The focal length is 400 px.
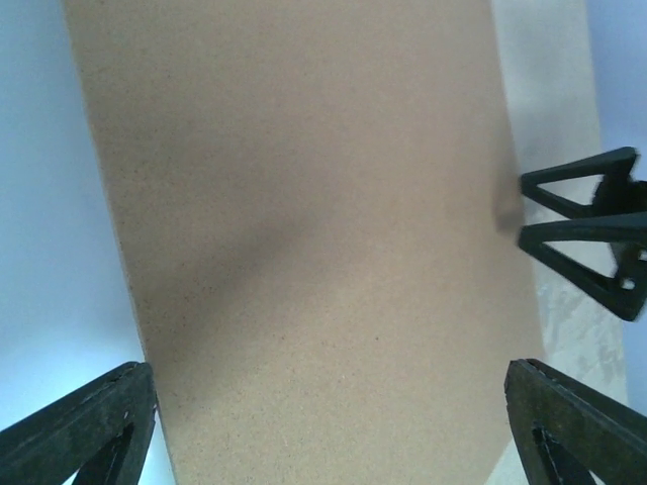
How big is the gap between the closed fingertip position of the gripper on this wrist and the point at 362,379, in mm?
119

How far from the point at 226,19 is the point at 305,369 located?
159 mm

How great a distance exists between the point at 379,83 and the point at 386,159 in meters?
0.043

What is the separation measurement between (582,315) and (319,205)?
13.33 inches

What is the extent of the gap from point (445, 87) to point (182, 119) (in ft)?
0.611

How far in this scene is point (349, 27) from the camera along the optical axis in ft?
0.697

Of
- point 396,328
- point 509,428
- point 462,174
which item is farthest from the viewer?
point 509,428

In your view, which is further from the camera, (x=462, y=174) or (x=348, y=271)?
(x=462, y=174)

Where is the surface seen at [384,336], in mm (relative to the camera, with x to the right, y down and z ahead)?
(33, 52, 219)

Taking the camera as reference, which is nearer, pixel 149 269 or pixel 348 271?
pixel 149 269

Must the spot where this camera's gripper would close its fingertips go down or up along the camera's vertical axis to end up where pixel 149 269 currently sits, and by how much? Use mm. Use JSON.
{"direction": "up", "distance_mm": 25}

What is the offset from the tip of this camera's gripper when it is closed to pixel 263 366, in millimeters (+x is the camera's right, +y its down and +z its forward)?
(-27, 18, 72)

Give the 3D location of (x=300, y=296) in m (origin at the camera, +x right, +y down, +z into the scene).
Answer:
(-0.011, 0.024, 0.182)

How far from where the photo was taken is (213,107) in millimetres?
158

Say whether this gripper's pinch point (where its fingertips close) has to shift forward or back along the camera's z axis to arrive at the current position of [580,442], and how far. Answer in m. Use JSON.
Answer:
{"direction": "back", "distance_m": 0.029}

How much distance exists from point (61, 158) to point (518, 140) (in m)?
0.317

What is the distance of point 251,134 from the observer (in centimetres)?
16.9

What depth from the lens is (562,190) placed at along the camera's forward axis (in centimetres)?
36.1

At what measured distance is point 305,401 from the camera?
18.2 centimetres

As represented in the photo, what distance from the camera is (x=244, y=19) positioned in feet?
0.572

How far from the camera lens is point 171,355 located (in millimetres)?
142

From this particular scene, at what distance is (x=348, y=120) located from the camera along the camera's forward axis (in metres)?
0.208

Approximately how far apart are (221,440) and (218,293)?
0.057 meters

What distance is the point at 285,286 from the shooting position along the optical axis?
176mm

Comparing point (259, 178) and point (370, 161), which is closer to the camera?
point (259, 178)

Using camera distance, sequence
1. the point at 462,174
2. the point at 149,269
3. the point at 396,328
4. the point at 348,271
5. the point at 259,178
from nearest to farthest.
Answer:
the point at 149,269
the point at 259,178
the point at 348,271
the point at 396,328
the point at 462,174

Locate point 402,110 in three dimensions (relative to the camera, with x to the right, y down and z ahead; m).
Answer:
(0.047, -0.080, 0.237)
